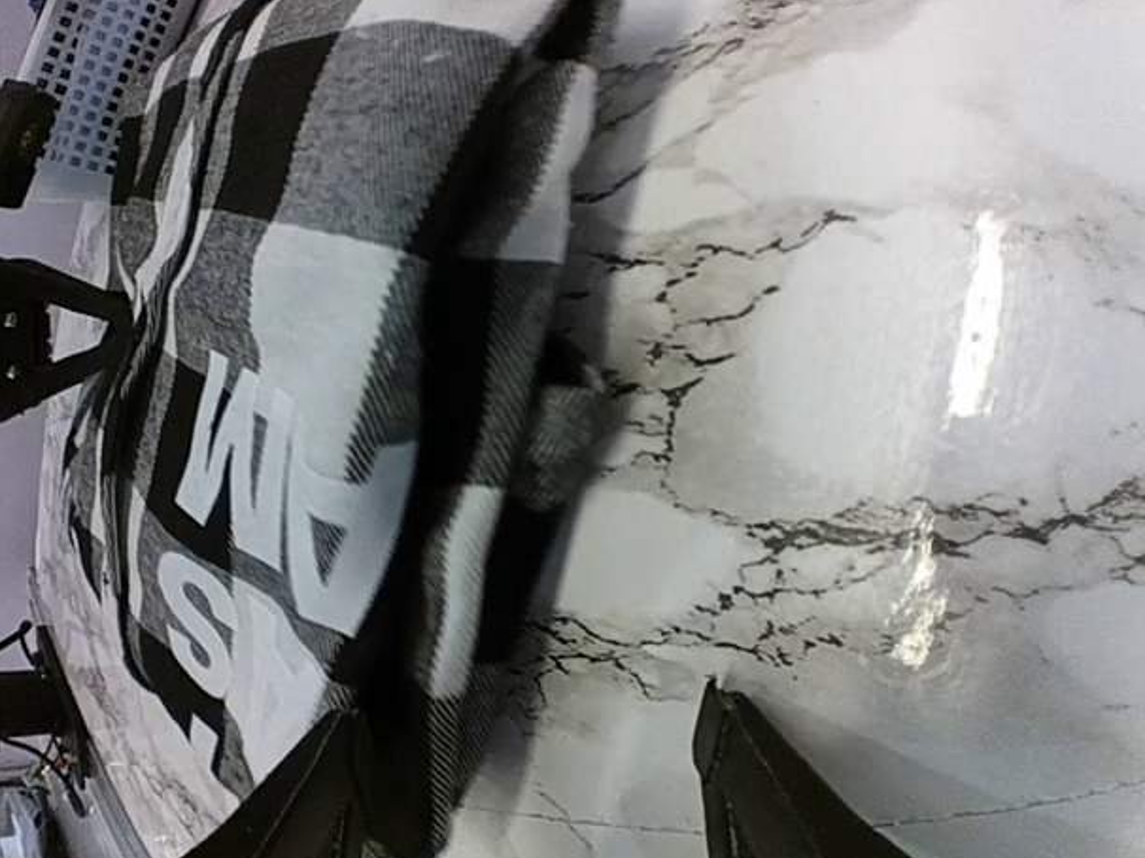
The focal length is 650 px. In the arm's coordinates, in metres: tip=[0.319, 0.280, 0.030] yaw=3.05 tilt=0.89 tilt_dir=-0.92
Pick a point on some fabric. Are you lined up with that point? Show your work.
Fabric: at (324, 465)
Spot straight below the gripper: (606, 710)
Offset right in the image ≈ -0.017 m
Offset up in the image ≈ 0.044 m
Image right, in the arm's axes = (cos(yaw), sin(yaw)) = (cos(3.05), sin(3.05)) = (-0.996, 0.091)
Image up, in the arm's axes = (-sin(yaw), cos(yaw)) = (-0.091, -0.996)
Move = offset right × image right + offset up × image up = -0.017 × (-0.996, 0.091) + 0.044 × (-0.091, -0.996) = (0.013, -0.045) m
New position = tip + move = (0.319, 0.280) + (0.013, -0.045) = (0.332, 0.235) m
Length of the move = √(0.013² + (-0.045)²) = 0.047 m
Lined up (within 0.02 m)? 0.047 ≥ 0.02, so no
